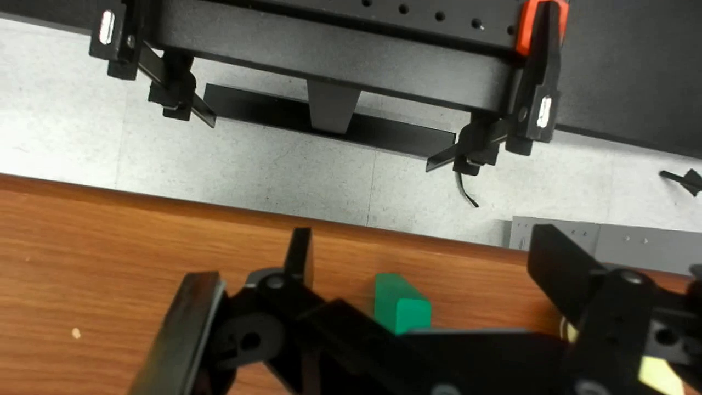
> Which is closer to where the photo was taken from, the spot at pixel <199, 23> or the spot at pixel <471, 236>?
The spot at pixel <199, 23>
> Need depth of the spot at pixel <668, 52> from the camera. Use cm.
Around 30.6 cm
> Check whether the spot at pixel <597, 76> lies at a greater depth than the spot at pixel <235, 155>. Reply YES or NO.
NO
> Next: the spot at pixel <198, 186> or the spot at pixel <623, 359>, which is closer to the camera?
The spot at pixel <623, 359>
> How far are the spot at pixel <668, 52> and the spot at pixel <597, 76> from each other? Use cm.
Around 5.9 cm
> Compute the norm of the vector from the spot at pixel <235, 155> to the spot at pixel <198, 186>. Use cm.
Around 11.6 cm
